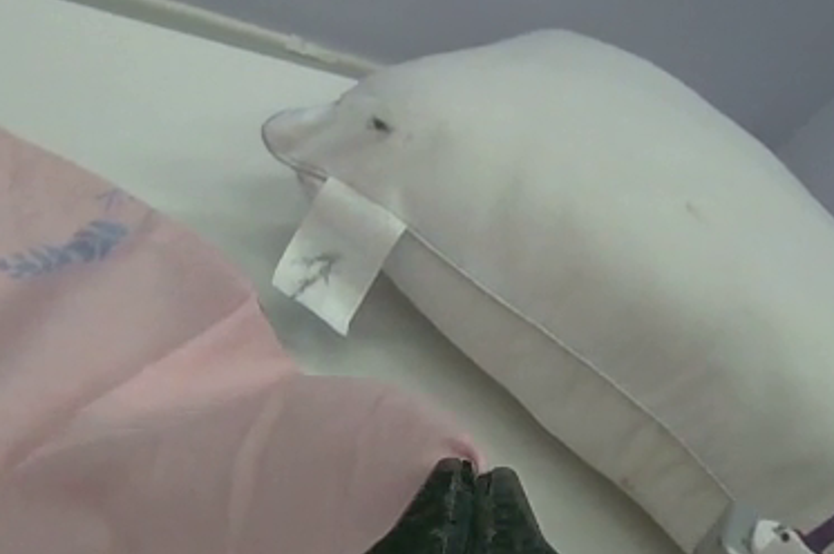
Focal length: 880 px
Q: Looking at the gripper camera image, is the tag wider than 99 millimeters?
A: no
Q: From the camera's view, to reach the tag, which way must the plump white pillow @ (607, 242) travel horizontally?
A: left
